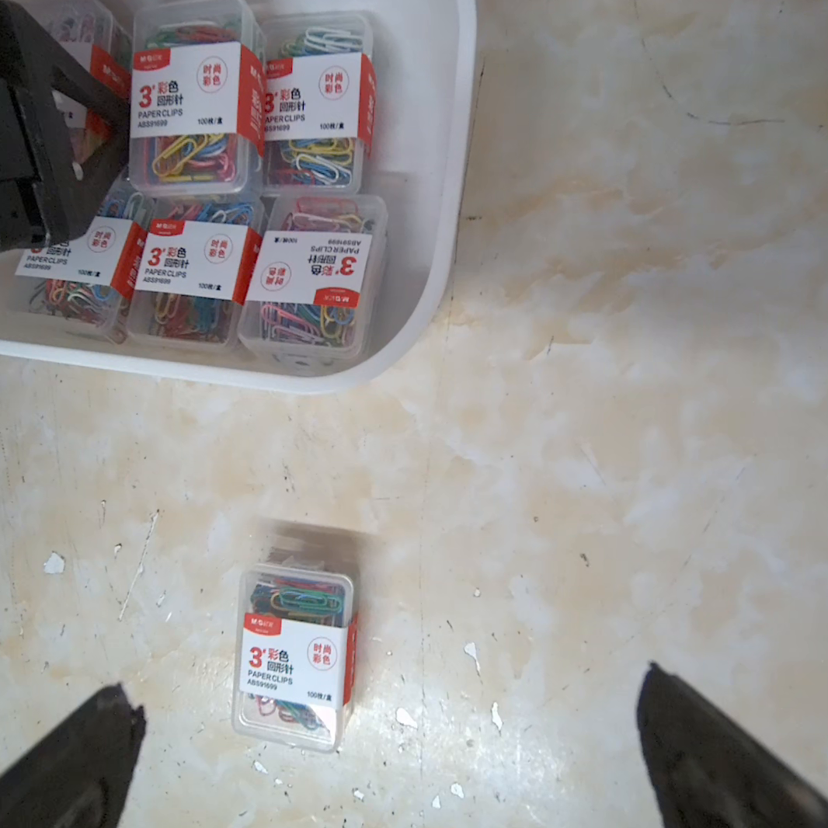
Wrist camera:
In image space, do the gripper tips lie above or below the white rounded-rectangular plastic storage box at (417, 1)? Below.
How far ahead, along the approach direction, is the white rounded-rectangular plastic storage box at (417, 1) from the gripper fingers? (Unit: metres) About 0.192 metres.
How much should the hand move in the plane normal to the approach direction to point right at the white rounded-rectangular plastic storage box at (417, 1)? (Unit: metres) Right: 0.009 metres, up: 0.134 metres.
